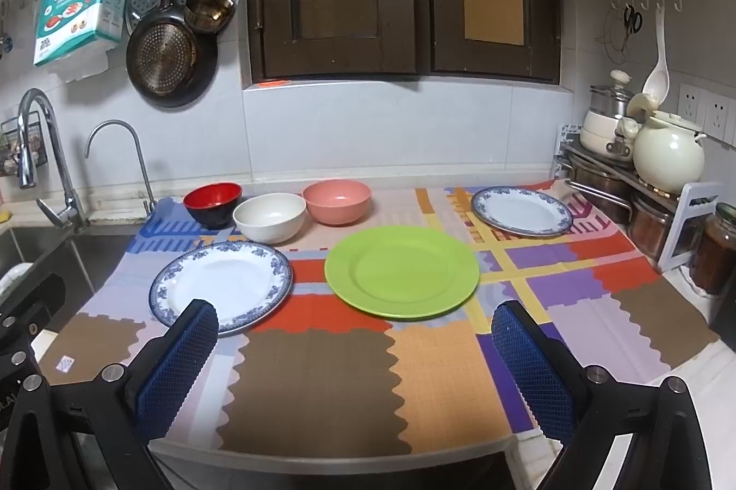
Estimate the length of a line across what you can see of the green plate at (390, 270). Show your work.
True size ≈ 21.7 cm
Opposite edges: (325, 272), (479, 272)
Size in pixels = 479 − 325 = 154 px
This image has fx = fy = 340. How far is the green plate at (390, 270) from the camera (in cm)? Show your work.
Depth = focal length × true size ÷ size in pixels = 340 × 21.7 ÷ 154 = 47.9 cm
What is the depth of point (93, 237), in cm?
62.8
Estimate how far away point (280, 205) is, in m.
0.619
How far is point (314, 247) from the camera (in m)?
0.551
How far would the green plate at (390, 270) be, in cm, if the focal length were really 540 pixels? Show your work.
Depth = focal length × true size ÷ size in pixels = 540 × 21.7 ÷ 154 = 76.1 cm
